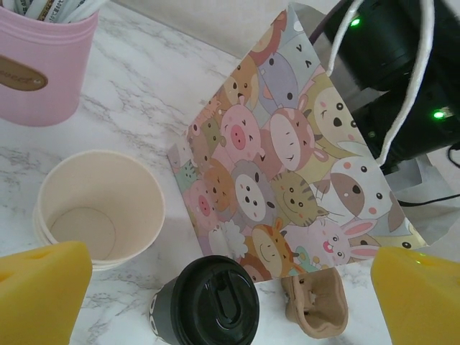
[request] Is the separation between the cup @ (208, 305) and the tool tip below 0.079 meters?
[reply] no
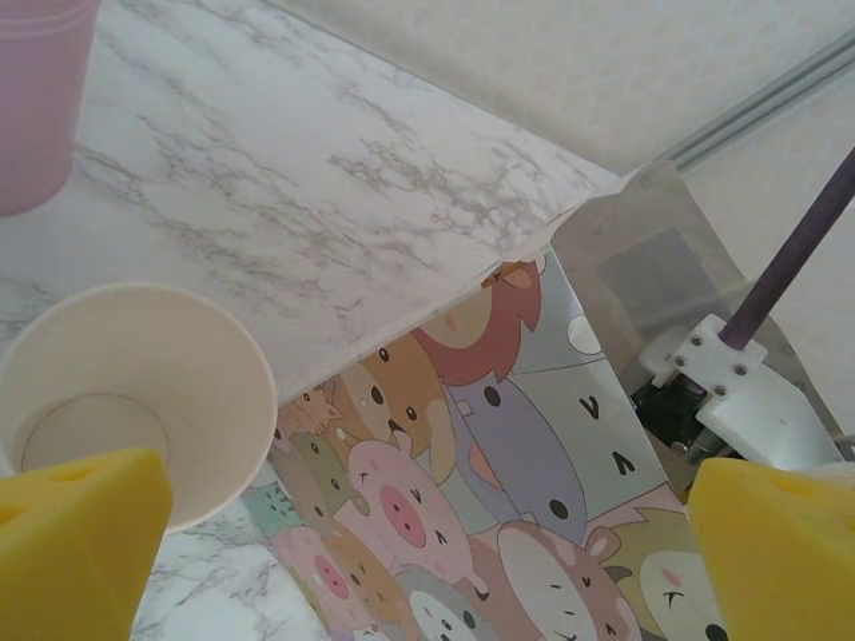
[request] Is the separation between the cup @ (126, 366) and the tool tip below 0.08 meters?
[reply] no
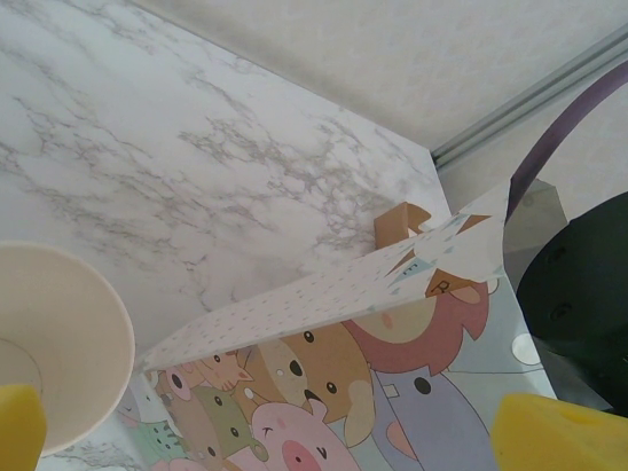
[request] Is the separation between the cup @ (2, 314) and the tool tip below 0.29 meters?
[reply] yes
